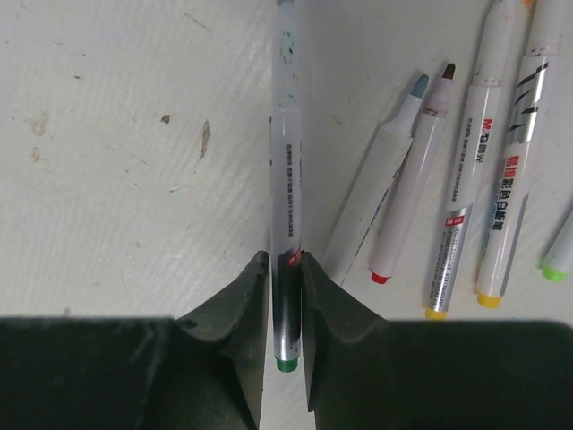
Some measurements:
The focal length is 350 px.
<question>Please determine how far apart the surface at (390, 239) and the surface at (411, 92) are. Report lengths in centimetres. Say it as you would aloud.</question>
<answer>six centimetres</answer>
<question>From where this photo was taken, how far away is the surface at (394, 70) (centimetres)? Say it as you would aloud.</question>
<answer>twelve centimetres</answer>
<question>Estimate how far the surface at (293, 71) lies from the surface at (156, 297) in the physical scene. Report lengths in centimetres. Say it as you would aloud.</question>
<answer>twelve centimetres</answer>
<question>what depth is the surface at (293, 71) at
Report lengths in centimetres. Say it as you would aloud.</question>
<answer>eleven centimetres</answer>
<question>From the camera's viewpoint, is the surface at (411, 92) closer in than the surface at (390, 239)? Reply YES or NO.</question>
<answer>YES</answer>
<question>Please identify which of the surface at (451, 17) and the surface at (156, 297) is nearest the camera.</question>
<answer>the surface at (451, 17)</answer>
